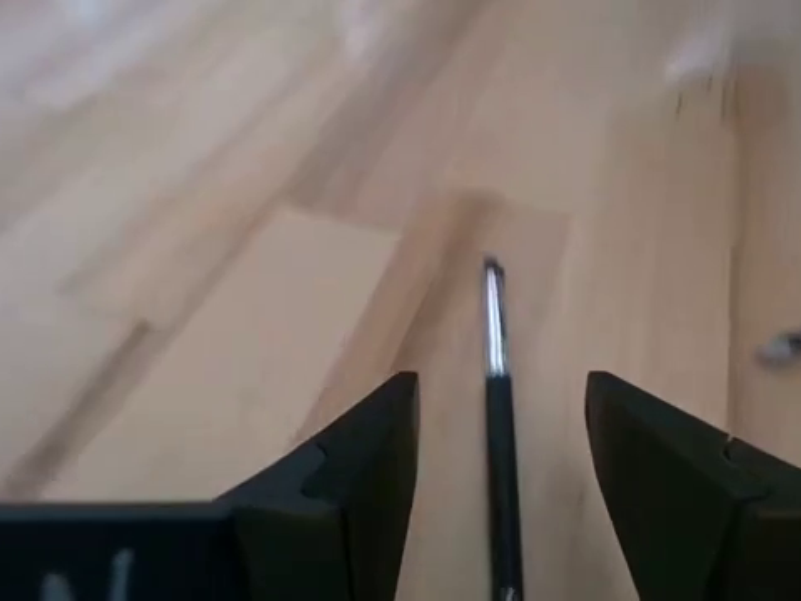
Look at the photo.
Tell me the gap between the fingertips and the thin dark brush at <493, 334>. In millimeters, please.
32
